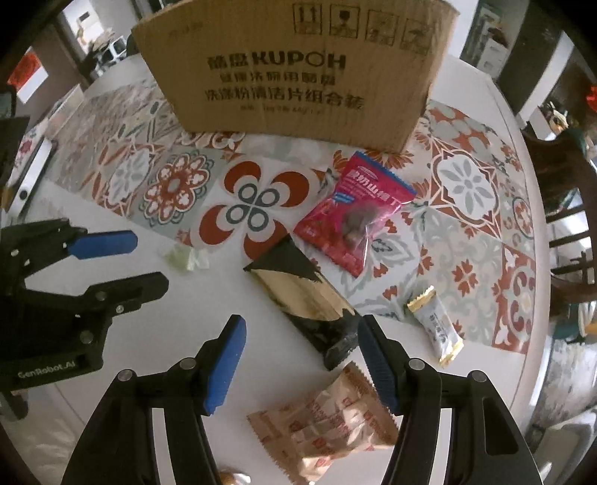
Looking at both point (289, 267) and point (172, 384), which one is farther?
point (289, 267)

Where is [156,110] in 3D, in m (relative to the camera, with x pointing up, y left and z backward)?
(0.219, 0.219, -0.241)

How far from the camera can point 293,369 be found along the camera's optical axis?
141 millimetres

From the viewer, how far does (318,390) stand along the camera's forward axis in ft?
0.444

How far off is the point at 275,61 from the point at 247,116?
6.9 centimetres

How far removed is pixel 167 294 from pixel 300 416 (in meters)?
0.133

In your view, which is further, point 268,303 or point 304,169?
point 304,169

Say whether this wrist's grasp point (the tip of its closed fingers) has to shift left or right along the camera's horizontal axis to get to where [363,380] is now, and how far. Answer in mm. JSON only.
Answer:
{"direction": "right", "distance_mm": 37}

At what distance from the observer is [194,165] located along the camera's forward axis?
195mm

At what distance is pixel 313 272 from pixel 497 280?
16.4 centimetres

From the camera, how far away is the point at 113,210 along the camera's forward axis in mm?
190

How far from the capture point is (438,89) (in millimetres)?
225

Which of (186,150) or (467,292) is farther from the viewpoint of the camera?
(186,150)

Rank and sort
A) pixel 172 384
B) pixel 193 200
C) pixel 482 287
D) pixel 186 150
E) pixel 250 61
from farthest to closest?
pixel 186 150, pixel 193 200, pixel 482 287, pixel 250 61, pixel 172 384

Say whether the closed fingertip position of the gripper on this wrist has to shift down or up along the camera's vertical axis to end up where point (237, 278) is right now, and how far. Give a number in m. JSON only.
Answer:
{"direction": "up", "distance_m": 0.021}

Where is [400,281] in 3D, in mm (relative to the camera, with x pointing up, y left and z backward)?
(-18, -71, -154)

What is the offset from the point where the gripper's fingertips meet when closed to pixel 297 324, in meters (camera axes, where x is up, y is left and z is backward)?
(-0.006, 0.004, -0.011)

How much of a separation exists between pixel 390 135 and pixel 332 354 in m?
0.171

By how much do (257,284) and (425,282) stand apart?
0.401 ft

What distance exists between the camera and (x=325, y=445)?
0.314ft

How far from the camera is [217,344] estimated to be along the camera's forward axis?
0.087 meters

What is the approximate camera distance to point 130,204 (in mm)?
190

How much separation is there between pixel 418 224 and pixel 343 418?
15.0 cm

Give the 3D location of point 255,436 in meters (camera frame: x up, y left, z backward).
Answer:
(-0.130, 0.033, -0.126)

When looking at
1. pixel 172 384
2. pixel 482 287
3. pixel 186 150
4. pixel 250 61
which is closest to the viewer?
pixel 172 384

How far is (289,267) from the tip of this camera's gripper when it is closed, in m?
0.036

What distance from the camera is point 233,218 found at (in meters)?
0.175
